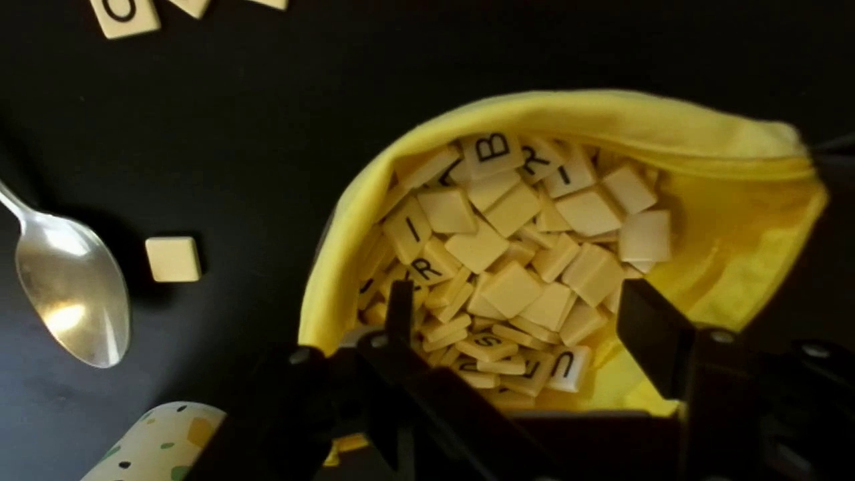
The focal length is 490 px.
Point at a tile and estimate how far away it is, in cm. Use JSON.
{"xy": [589, 209], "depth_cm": 17.4}
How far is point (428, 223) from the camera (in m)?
0.17
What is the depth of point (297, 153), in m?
0.19
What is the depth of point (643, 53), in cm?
17.8
